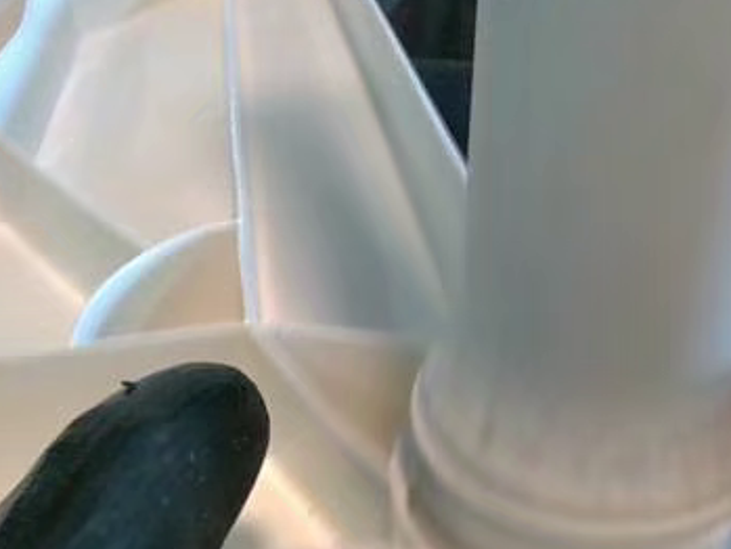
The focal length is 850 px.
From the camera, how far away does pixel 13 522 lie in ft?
0.222

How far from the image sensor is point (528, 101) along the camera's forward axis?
86mm

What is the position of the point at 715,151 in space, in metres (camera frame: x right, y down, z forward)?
(0.034, -0.012, 0.079)

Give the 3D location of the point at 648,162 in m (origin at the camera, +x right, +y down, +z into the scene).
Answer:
(0.028, -0.011, 0.080)

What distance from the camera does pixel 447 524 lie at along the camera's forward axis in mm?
103

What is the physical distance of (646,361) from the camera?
90 millimetres

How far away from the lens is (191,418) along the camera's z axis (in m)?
0.085

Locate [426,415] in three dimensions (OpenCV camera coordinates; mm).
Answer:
(8, 18, 106)

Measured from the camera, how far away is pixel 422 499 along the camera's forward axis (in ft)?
0.350

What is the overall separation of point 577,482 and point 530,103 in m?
0.043

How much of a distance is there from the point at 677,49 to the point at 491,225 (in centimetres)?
2.8

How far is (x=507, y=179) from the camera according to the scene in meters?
0.091

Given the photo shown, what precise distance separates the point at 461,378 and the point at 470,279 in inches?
0.48

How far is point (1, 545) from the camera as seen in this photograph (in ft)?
0.215

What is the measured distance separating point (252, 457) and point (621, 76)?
0.056 metres

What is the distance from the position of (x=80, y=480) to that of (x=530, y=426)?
4.9 centimetres

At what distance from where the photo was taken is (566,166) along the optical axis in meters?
0.084

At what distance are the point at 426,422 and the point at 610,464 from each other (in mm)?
24
